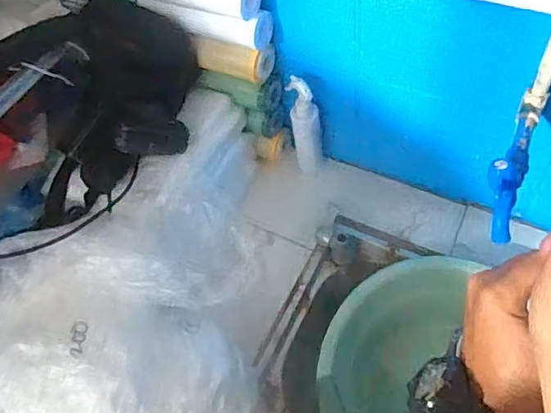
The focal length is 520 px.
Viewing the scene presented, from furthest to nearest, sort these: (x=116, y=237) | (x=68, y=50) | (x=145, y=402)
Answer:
(x=68, y=50)
(x=116, y=237)
(x=145, y=402)

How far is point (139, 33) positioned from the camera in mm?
861

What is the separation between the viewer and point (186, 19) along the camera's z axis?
803mm

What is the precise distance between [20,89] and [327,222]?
21.06 inches

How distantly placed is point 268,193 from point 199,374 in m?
0.394

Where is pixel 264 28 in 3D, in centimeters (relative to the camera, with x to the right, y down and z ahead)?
(-1.8, -27.7, 77.6)

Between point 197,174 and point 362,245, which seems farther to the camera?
point 362,245

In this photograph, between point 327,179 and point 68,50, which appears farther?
point 327,179

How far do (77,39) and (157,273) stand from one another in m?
0.418

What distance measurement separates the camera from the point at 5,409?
665 millimetres

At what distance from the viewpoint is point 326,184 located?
101.1 centimetres

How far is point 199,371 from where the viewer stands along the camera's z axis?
71.8cm

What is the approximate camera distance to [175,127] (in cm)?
83.1

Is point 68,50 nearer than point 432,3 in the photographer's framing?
No

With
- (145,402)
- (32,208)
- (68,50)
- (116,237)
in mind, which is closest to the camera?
(145,402)

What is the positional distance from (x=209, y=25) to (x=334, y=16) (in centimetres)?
19.6

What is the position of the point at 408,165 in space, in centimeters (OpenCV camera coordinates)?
(23.6, -7.6, 90.6)

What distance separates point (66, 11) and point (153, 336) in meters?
0.505

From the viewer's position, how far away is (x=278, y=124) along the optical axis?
0.974 m

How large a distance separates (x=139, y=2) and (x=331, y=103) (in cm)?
36.1

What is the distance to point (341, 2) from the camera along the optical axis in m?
0.723

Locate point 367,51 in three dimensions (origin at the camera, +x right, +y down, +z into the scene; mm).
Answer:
(145, -243, 778)

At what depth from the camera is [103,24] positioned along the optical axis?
0.841m
